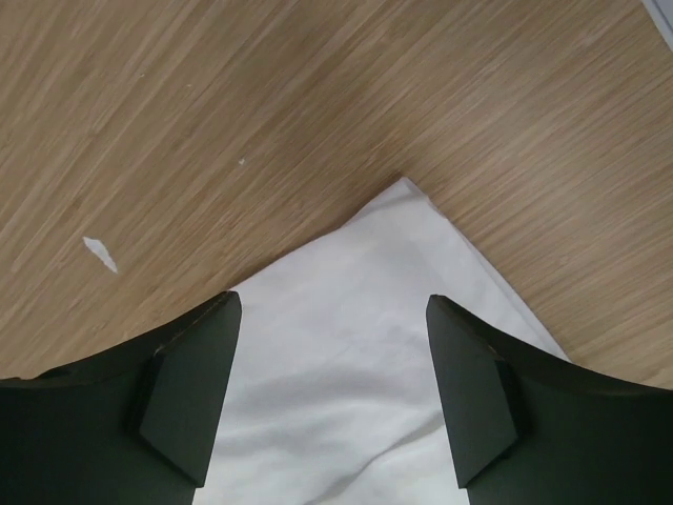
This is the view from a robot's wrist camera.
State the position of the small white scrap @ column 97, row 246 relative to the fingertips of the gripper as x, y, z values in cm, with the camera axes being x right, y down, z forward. (-15.1, -2.1, 11.2)
